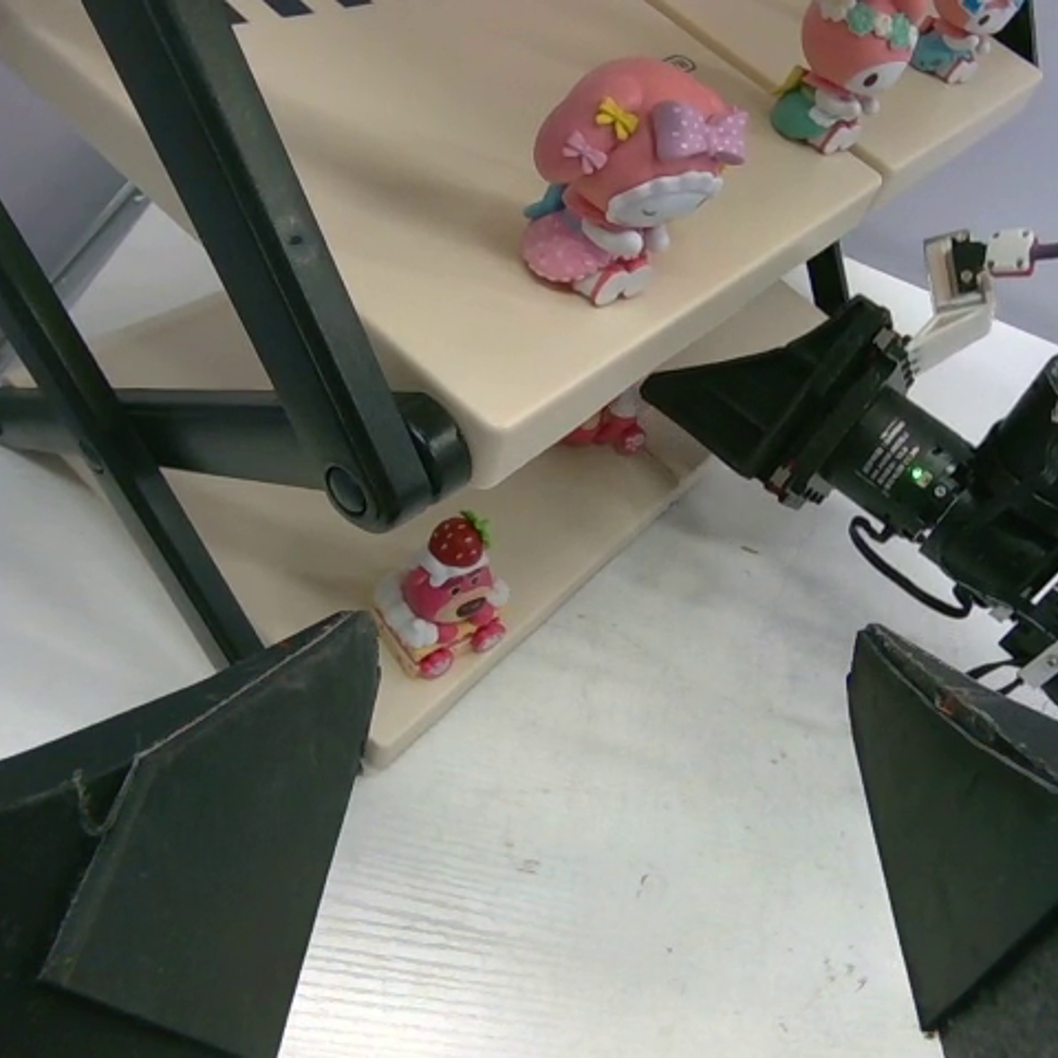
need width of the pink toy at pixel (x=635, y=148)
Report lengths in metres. I'd say 0.032 metres.
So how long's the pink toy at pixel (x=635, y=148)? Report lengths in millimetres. It measures roughly 55 millimetres.
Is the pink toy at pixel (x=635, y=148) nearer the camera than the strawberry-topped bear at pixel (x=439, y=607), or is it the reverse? Pretty sure it's the pink toy.
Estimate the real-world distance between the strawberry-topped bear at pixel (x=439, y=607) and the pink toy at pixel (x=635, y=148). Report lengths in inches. Estimated: 8.6 inches.
